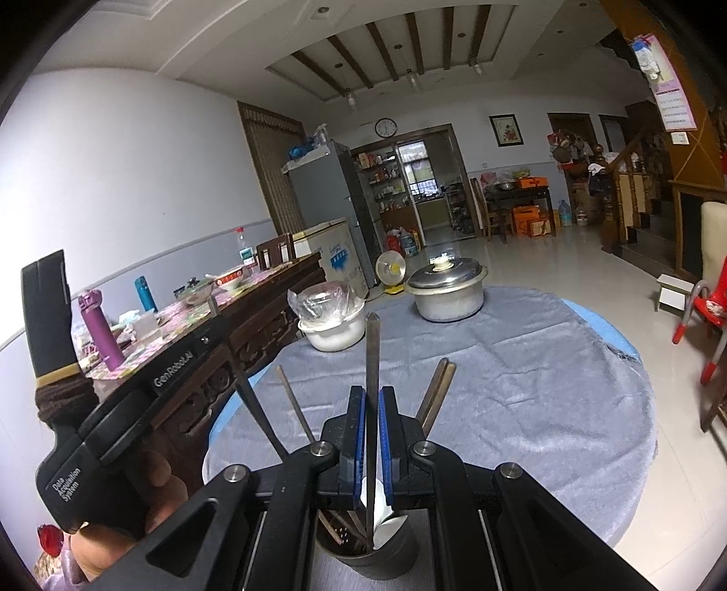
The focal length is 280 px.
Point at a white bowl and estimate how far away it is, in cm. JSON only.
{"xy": [334, 329], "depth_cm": 66.9}
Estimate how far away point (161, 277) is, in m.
1.359
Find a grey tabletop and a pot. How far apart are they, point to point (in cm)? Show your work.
Grey tabletop: at (522, 372), depth ≈ 42.3 cm
Pot: at (446, 291), depth ≈ 61.7 cm
Difference across the image ≈ 17.8 cm
Depth difference = 61.7 - 42.3 = 19.4 cm
Distance = sqrt(difference across the image^2 + depth difference^2) = sqrt(17.8^2 + 19.4^2) = 26.3 cm
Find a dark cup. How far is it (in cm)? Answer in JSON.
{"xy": [380, 554], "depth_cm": 16.3}
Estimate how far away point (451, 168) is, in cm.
421.8
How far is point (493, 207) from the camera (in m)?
3.924
